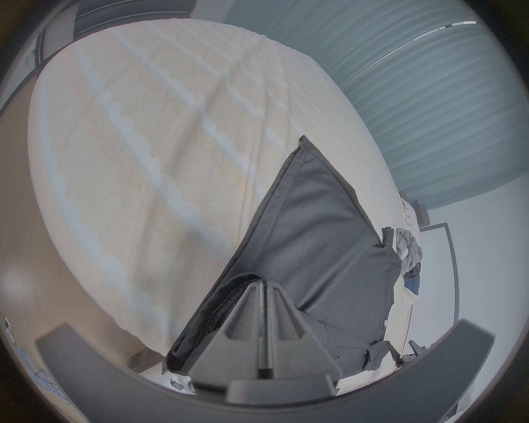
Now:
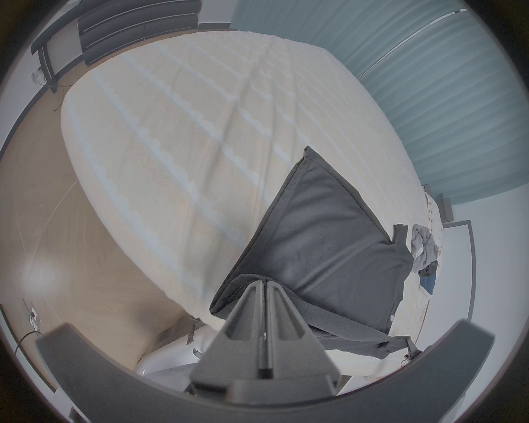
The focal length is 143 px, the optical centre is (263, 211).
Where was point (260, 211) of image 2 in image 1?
[250, 206]
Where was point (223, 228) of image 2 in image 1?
[197, 227]
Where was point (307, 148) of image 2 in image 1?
[303, 137]
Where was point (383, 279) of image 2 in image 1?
[377, 284]
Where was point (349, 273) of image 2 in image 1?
[350, 280]
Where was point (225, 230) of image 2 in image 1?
[200, 230]
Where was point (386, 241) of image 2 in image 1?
[378, 244]
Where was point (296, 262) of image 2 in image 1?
[298, 273]
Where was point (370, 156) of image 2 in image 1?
[358, 159]
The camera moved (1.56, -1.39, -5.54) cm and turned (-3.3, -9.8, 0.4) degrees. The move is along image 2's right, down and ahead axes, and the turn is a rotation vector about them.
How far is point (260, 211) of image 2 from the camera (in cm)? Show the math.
Match in image 1: (250, 206)
Lens distortion: small
With the camera's turn undone = (250, 206) rotated by (3.3, 9.8, -0.4) degrees = (274, 198)
Disparity in x = 274 − 260 = 14 px
Pixels from centre = 274 − 263 = 11 px
Depth = (focal length × move right − pixels from centre × move ahead) / disparity = (143 × 1.56 − 11 × (-5.54)) / 14 = (223.08 − (-60.94)) / 14 = 284.02 / 14 = 20.3 cm
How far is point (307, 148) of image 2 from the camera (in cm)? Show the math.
Match in image 1: (303, 137)
Lens distortion: too large to triangulate
Depth by eye ≈ 24.4 cm
